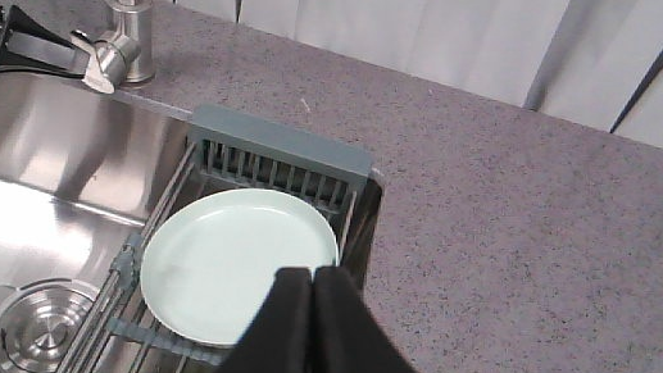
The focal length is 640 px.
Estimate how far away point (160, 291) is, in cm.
58.1
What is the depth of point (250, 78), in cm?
71.1
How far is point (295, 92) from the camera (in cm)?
70.9
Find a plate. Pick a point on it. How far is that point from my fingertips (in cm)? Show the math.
Where the fingertips would meet: pixel (315, 317), depth ≈ 12.0 cm
Plate: pixel (210, 260), depth ≈ 61.1 cm
Ahead = object depth − fingertip depth = 61.1 − 12.0 = 49.1 cm
Right of the fingertips ≈ -9.9 cm
Down from the fingertips ≈ 6.8 cm
Distance = √(ahead² + right² + down²) = √(49.1² + (-9.9)² + 6.8²) = 50.5 cm
